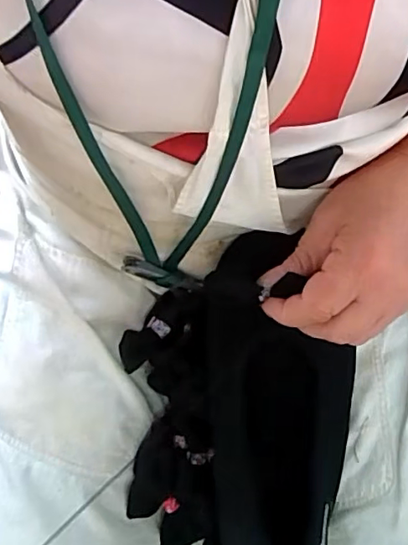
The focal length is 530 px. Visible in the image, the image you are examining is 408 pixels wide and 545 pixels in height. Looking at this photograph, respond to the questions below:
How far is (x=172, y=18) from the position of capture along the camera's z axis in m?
0.213

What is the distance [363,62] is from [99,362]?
0.888ft

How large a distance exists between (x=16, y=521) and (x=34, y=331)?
0.123 m

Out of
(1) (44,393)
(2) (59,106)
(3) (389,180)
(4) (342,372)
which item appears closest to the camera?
(2) (59,106)

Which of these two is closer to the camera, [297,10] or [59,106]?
[297,10]

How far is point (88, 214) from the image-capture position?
1.279 feet

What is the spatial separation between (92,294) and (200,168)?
0.173 m

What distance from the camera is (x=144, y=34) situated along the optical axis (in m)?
0.218

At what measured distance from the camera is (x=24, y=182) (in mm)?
425

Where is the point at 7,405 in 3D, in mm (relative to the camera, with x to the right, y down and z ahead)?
(-130, 90, 389)

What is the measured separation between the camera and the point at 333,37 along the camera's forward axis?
207mm

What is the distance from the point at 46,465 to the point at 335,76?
305 millimetres

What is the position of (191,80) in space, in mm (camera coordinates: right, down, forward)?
(-4, -83, 235)

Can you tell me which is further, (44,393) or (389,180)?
(44,393)

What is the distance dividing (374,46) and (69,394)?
294 millimetres

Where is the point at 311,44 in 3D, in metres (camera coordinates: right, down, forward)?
(0.044, -0.092, 0.211)

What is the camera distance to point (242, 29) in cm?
20.5

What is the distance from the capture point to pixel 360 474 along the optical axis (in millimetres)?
359

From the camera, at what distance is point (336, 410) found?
1.109 feet

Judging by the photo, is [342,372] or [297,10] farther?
[342,372]

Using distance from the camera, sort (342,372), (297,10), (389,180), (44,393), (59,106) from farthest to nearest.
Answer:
(44,393) → (342,372) → (389,180) → (59,106) → (297,10)

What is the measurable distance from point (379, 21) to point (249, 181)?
0.362ft

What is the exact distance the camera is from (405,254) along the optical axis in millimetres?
289
